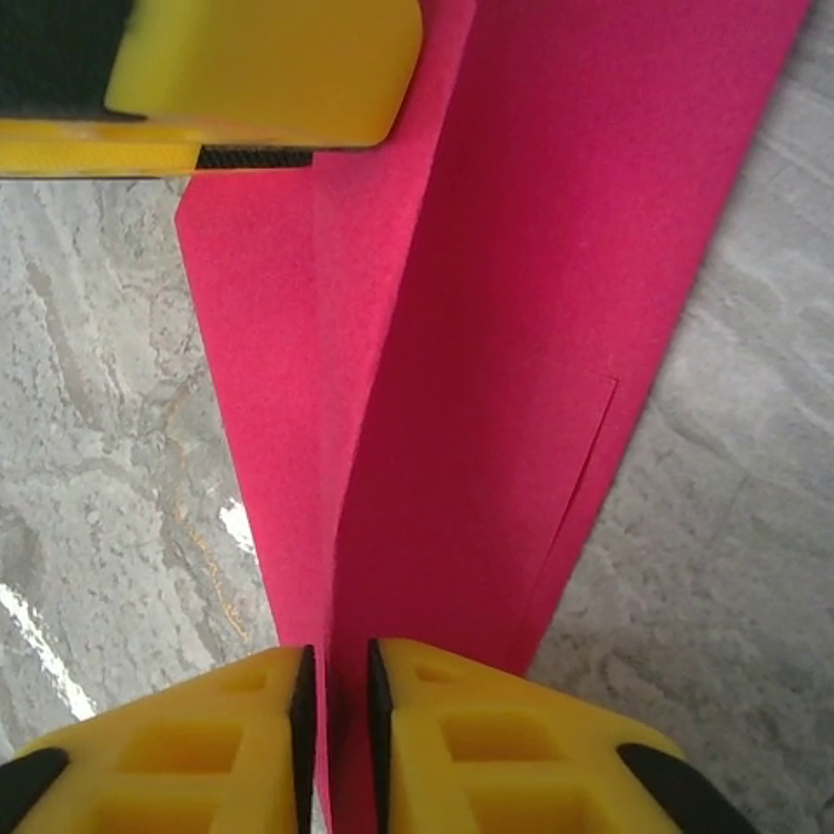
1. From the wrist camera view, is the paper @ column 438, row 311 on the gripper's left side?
Nope
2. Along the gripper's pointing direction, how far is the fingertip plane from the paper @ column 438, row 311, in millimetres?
13 millimetres
